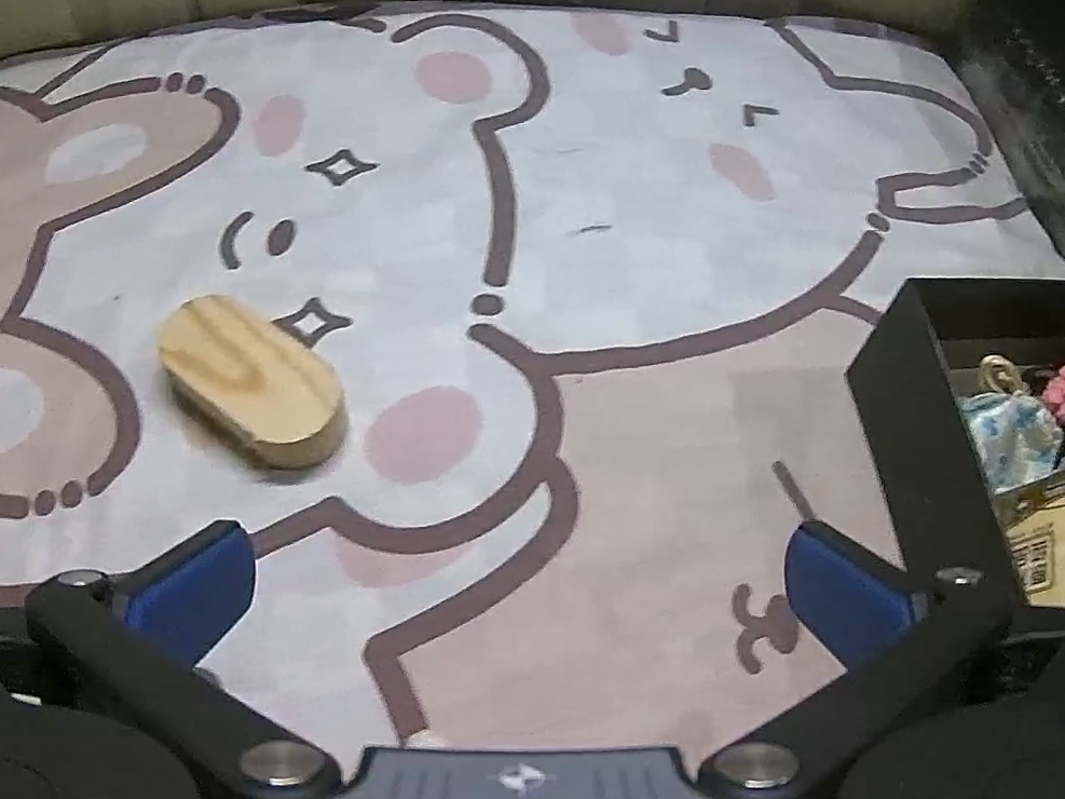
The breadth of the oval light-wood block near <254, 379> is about 4.8 centimeters.
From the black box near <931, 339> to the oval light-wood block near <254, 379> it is 27.0 centimeters.
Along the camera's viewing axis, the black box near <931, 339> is 28.7 centimeters out.
